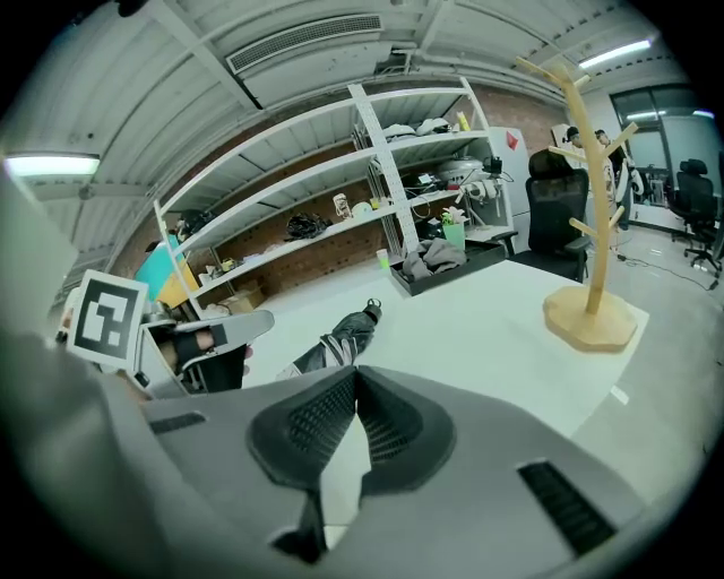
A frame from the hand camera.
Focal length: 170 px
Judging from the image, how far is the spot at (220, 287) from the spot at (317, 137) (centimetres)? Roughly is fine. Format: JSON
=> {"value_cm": 199}
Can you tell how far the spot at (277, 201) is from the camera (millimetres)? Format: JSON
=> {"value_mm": 1340}
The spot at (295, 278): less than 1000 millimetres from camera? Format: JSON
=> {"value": false}
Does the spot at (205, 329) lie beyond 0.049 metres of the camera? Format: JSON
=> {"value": true}
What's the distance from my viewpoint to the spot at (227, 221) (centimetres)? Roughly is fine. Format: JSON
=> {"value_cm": 109}
